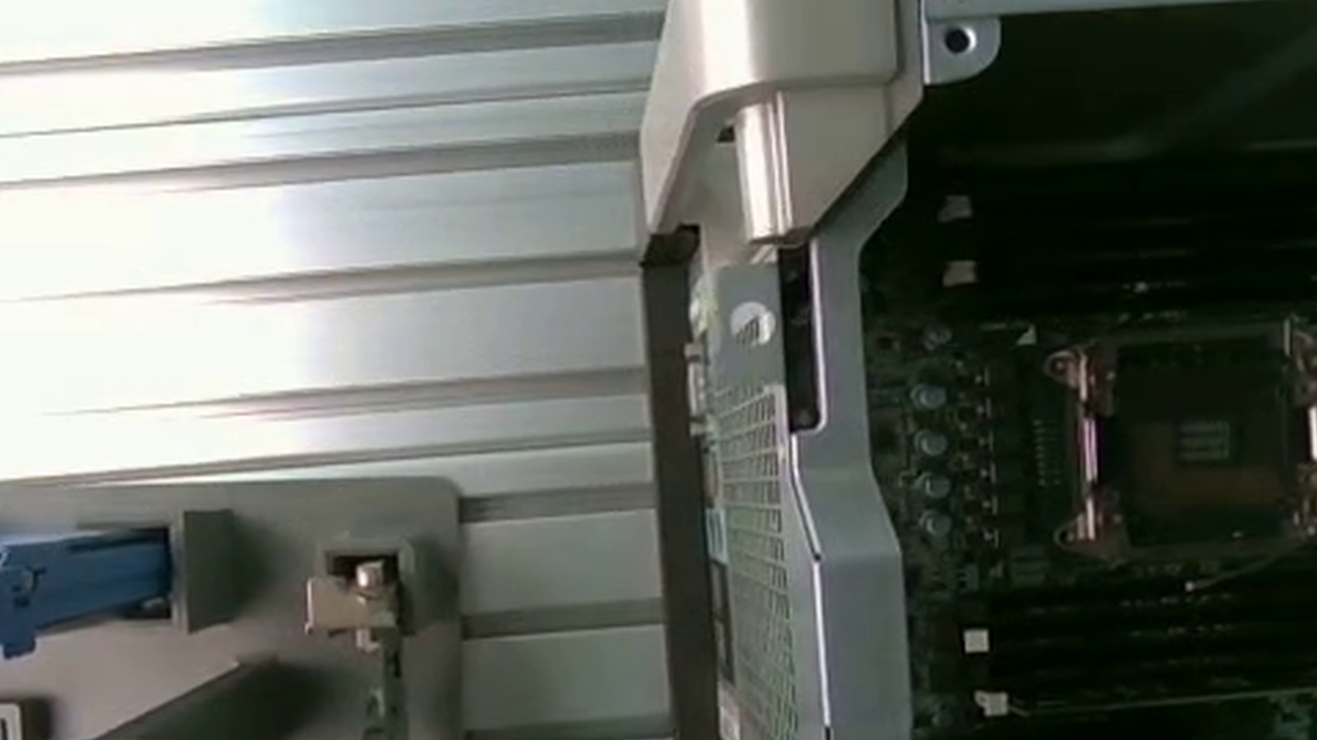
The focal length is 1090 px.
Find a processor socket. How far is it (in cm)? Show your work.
Position in the image: (1200, 425)
Edge pixels: (1188, 331), (1203, 551)
Span in pixels = √((1203 − 1188)² + (551 − 331)²) = 221 px
Physical span ≈ 7.2 cm
Depth = focal length × physical span / span in pixels = 1090 × 7.2 / 221 = 35.5 cm
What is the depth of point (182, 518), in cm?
32.6
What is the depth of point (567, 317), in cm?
37.0
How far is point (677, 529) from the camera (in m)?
0.354
